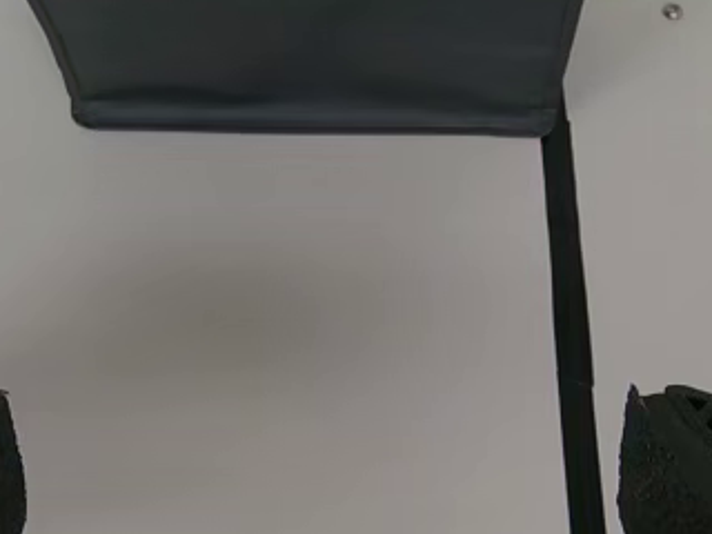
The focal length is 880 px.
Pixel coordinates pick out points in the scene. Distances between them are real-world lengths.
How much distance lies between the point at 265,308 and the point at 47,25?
0.642 ft

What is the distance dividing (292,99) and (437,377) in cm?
19.1

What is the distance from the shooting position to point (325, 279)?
498mm

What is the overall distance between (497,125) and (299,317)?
0.559 feet

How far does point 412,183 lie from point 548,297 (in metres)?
0.107

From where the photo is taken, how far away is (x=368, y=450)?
0.446 metres

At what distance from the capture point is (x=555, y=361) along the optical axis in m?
0.469

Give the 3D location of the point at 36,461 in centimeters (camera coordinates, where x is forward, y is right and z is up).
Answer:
(44.7, -16.5, -10.1)

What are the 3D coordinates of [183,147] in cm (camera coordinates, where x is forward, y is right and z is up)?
(54.7, -10.5, 7.1)

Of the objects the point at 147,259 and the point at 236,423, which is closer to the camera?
the point at 236,423

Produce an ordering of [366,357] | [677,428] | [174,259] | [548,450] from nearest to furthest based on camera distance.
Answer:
[677,428], [548,450], [366,357], [174,259]

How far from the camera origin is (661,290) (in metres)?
0.489

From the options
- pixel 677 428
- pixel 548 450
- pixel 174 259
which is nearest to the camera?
pixel 677 428

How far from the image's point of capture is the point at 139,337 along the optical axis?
1.582 feet

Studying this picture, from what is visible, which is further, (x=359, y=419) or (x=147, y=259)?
(x=147, y=259)

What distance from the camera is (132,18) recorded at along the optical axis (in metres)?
0.489

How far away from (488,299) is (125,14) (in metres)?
0.250

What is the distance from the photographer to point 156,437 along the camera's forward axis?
0.452 meters

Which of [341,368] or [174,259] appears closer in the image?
[341,368]

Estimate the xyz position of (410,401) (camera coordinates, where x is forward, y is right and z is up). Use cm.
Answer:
(45.9, 2.9, -7.2)

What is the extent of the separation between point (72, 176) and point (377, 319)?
207mm

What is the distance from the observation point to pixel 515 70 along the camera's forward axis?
20.01 inches

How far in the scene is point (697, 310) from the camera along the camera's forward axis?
0.483 m
